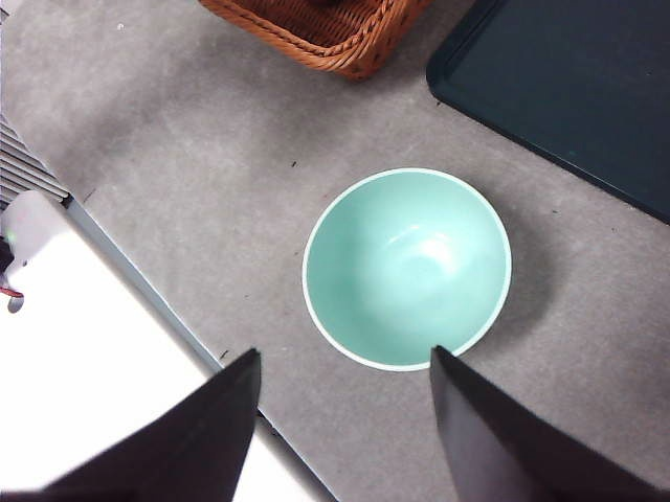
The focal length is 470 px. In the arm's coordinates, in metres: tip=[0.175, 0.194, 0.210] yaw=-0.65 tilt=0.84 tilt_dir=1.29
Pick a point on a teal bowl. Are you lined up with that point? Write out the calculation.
Teal bowl: at (408, 260)
Going straight down, the gripper lands at: (458, 412)
Offset right in the picture ≈ -0.025 m
Offset up in the picture ≈ 0.099 m
Picture right, in the arm's axes = (cos(yaw), sin(yaw)) = (cos(-0.65), sin(-0.65)) = (0.796, -0.605)
Picture up, in the arm's axes = (-sin(yaw), cos(yaw)) = (0.605, 0.796)
Move = offset right * picture right + offset up * picture up = -0.025 * (0.796, -0.605) + 0.099 * (0.605, 0.796) = (0.040, 0.094) m
Target = tip + move = (0.175, 0.194) + (0.040, 0.094) = (0.215, 0.288) m
Distance to move = sqrt(0.040^2 + 0.094^2) = 0.102 m
Lined up (within 0.02 m)? 0.102 >= 0.02, so no
